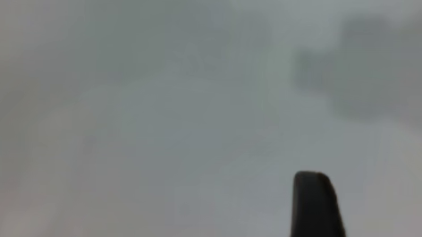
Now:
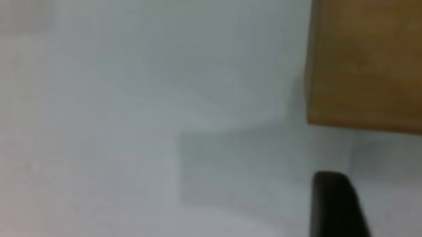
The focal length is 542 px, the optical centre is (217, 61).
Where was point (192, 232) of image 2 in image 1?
out of view
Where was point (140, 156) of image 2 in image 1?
out of view
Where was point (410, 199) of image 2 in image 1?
out of view
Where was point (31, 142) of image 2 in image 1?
out of view
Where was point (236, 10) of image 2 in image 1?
out of view
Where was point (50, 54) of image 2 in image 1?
out of view
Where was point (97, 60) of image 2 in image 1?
out of view
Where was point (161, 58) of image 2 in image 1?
out of view
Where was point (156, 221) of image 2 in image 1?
out of view
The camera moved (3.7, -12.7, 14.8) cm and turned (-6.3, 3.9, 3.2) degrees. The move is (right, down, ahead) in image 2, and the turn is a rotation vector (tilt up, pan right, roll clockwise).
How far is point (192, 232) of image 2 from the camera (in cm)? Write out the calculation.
Match in image 1: out of view, so can't triangulate
Depth ≈ 15.1 cm
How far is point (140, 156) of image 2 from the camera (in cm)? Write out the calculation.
Match in image 1: out of view, so can't triangulate
Depth ≈ 14.7 cm
